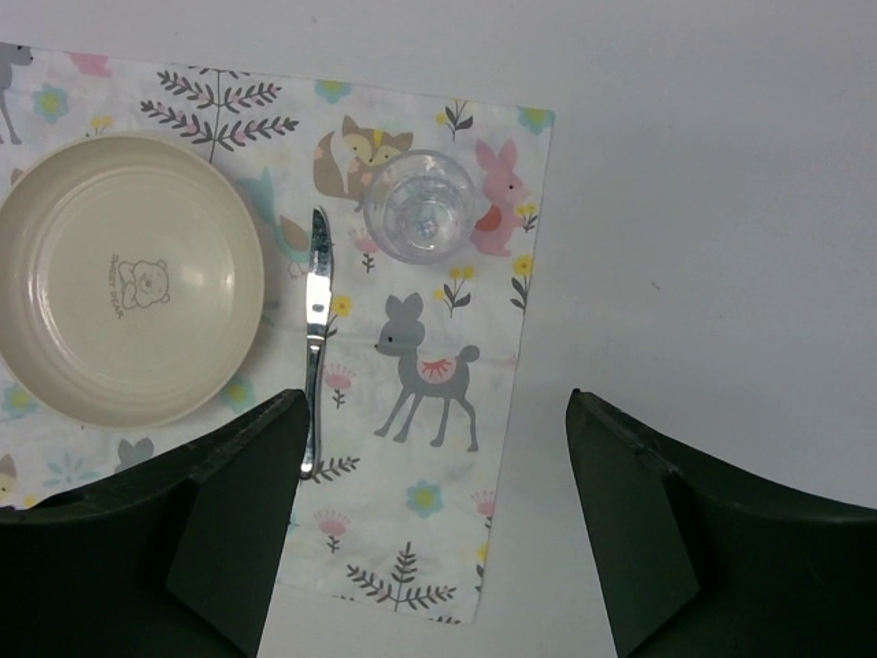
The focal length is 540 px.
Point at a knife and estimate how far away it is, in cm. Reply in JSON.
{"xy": [318, 288], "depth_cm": 37.2}
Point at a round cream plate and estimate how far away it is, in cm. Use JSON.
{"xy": [132, 274], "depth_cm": 37.8}
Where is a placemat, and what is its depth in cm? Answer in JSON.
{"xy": [388, 533], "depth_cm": 37.2}
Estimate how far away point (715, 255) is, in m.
0.358
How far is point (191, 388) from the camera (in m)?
0.371
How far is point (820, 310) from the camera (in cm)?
35.4
